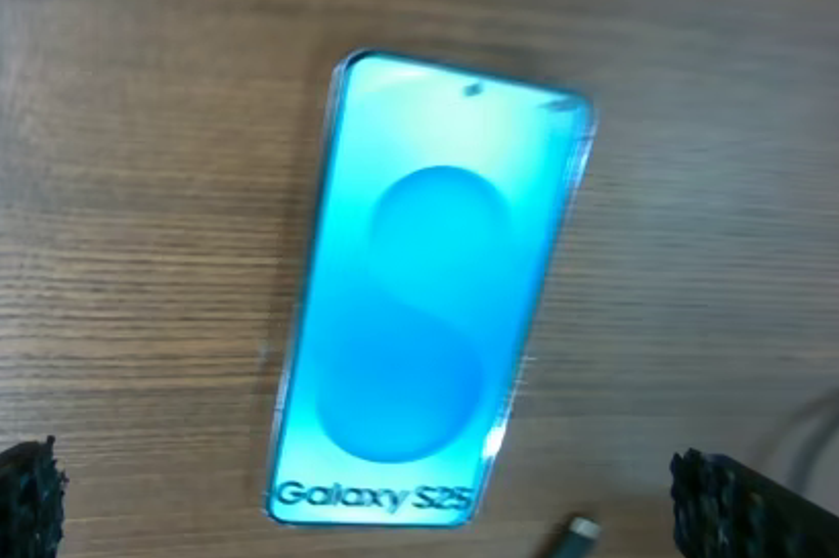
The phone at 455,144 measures 0.069 m across.
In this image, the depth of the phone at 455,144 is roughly 0.177 m.
